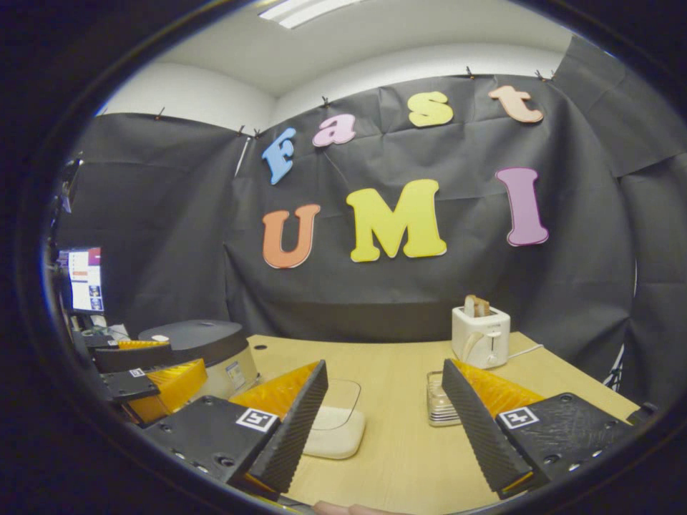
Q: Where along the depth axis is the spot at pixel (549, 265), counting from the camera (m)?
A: 0.548
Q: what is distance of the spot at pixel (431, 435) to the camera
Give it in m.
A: 0.257
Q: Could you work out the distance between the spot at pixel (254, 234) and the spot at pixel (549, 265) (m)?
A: 1.260
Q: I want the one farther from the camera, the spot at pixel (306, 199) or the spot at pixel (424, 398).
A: spot at pixel (306, 199)
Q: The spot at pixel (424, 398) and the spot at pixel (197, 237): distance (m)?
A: 1.247
